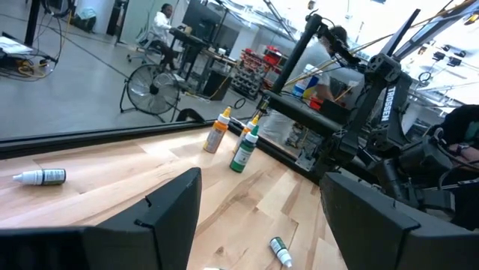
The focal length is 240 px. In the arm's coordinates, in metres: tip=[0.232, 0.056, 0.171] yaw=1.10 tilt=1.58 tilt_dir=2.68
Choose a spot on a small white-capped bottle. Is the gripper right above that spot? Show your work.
Small white-capped bottle: at (40, 177)
Spot straight below the gripper: below the image
Error right in the image ≈ -0.199 m
Error up in the image ≈ 0.166 m
Image right, in the arm's axes = (cos(yaw), sin(yaw)) = (cos(1.10), sin(1.10)) = (0.454, 0.891)
Image up, in the arm's axes = (-sin(yaw), cos(yaw)) = (-0.891, 0.454)
Move = error right · image right + error up · image up = -0.199 · (0.454, 0.891) + 0.166 · (-0.891, 0.454) = (-0.238, -0.102) m
Goal = tip + move = (0.232, 0.056) + (-0.238, -0.102) = (-0.006, -0.046) m
Distance to move = √((-0.238)² + (-0.102)²) = 0.259 m
Lined up (within 0.02 m)? 0.259 ≥ 0.02, so no
